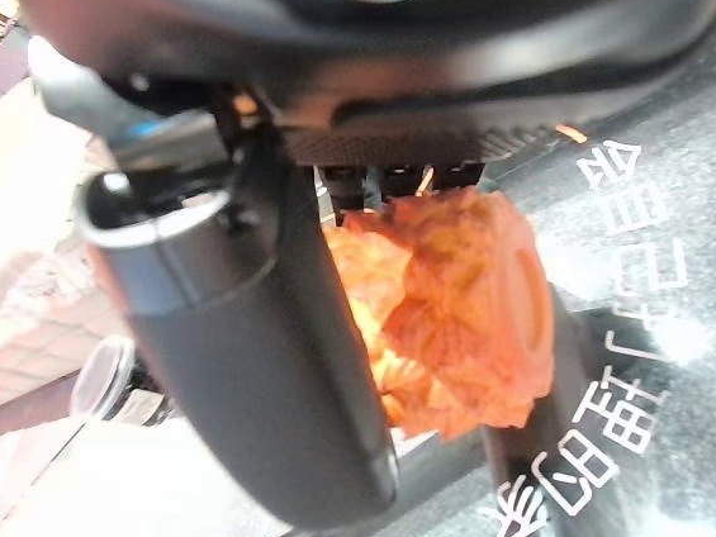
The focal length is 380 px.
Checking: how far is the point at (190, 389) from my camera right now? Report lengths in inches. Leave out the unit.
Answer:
2.5
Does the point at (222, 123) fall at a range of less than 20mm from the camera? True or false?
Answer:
false
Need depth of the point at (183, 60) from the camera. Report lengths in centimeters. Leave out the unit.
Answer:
4.6
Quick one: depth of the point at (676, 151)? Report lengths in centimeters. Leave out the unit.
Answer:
16.3
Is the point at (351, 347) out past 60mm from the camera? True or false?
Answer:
true
